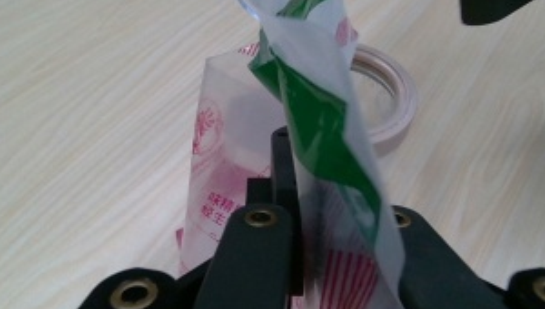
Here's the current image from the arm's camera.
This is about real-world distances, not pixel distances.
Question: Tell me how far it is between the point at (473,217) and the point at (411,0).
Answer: 0.262 metres

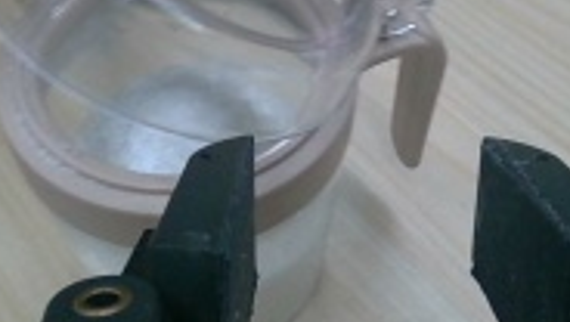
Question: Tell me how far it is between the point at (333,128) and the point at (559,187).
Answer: 0.063 metres

